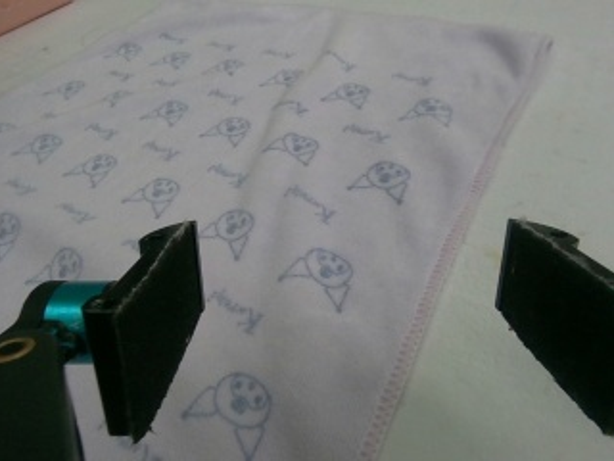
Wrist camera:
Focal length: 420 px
camera depth of the towel @ (217, 145) - 23.9 cm.
camera depth of pixel (329, 354) - 14.6 cm.
camera depth of pixel (165, 233) - 9.8 cm.
